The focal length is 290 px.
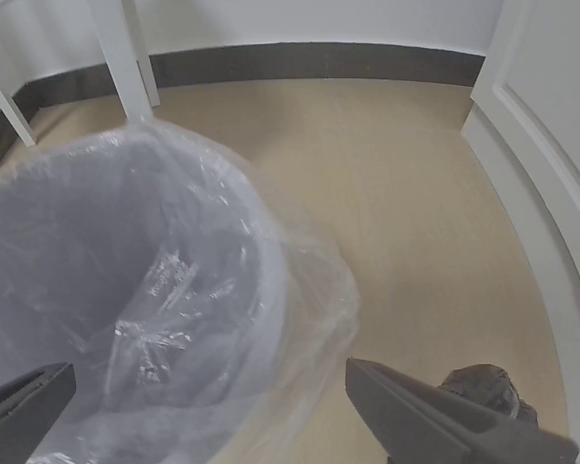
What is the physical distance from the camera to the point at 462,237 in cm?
45.8

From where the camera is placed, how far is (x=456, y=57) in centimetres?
67.9

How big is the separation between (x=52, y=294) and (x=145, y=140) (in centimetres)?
15.1

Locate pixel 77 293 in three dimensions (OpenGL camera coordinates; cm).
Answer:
(-18.0, -5.7, -20.9)

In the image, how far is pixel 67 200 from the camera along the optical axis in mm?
179

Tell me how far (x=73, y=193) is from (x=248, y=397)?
0.621ft

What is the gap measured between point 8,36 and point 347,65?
2.820ft

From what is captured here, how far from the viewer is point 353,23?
597 mm

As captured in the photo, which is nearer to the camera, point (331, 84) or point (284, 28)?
point (284, 28)

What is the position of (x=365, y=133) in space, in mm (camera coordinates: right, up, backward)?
(156, 191, -582)

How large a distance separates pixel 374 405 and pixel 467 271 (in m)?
0.419

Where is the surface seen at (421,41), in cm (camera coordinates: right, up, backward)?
(34.6, 44.7, -64.4)

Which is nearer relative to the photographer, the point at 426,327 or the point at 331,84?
the point at 426,327

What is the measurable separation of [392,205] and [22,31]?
90.0 cm

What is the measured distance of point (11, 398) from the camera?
0.046 meters

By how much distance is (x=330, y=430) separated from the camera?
29.7 centimetres

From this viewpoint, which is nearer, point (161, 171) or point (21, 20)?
point (161, 171)

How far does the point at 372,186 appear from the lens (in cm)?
50.1

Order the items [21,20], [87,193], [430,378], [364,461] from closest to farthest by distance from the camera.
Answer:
1. [87,193]
2. [364,461]
3. [430,378]
4. [21,20]

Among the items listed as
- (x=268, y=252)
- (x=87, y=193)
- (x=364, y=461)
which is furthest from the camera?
(x=364, y=461)

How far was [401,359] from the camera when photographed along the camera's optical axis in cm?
34.8

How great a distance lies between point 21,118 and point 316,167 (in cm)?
66.0

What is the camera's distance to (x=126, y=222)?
215mm
